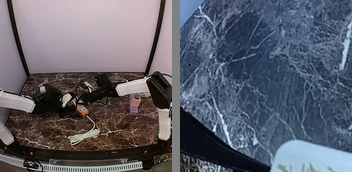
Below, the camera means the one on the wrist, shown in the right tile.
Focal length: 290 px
Distance between pixel x=263, y=34 and pixel x=255, y=166 please
Answer in centimeters. Tell me briefly.
Answer: About 21.2 cm apart.
Camera-to-pixel x=196, y=76 range? Answer in centimeters. Tell me briefly.
Answer: About 40.2 cm.
Quick one: how much further out is pixel x=263, y=34 than pixel x=316, y=126? Answer in centimeters. Tell me briefly.
Answer: 11.2 cm more distance.
Find the depth of pixel x=313, y=92. Answer in centimeters. Answer in a sentence.
Answer: It's roughly 24.0 cm from the lens.
